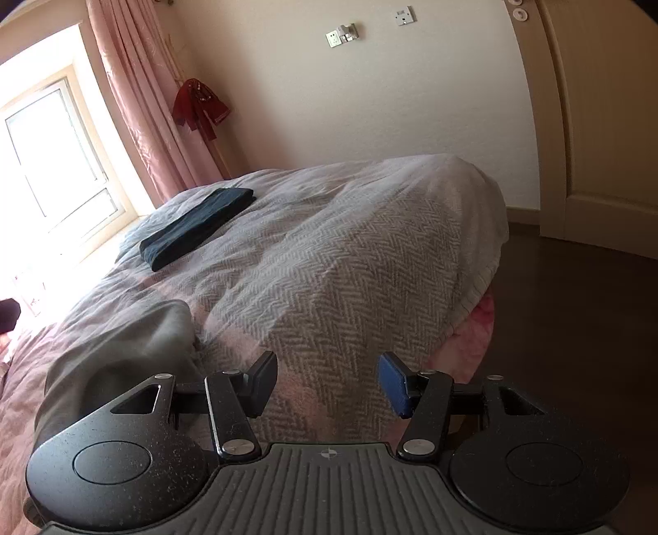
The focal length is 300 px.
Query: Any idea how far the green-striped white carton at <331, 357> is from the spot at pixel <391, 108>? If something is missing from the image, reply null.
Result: null
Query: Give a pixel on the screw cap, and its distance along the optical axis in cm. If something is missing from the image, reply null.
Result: null
